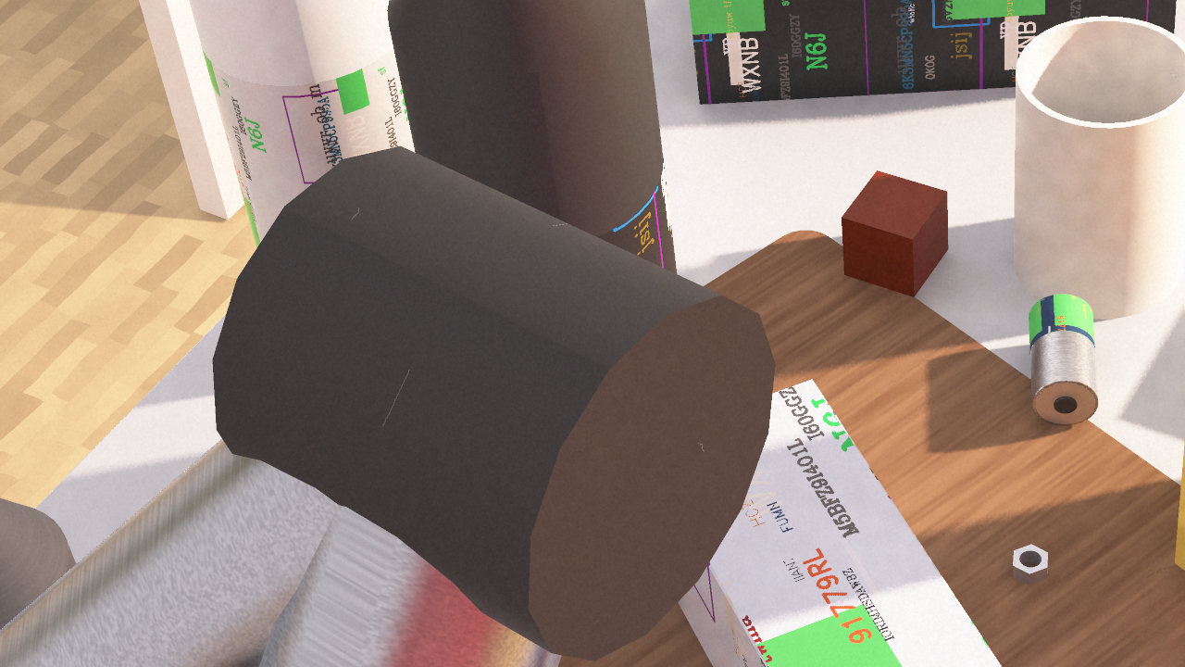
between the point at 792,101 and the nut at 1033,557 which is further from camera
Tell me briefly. Looks like the point at 792,101.
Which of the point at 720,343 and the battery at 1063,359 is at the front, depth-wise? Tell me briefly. It looks like the point at 720,343 is nearer.
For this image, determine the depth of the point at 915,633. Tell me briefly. 836 mm from the camera.
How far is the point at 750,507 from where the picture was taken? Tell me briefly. I'd say 885 mm.
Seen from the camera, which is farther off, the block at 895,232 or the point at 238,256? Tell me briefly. Probably the point at 238,256.
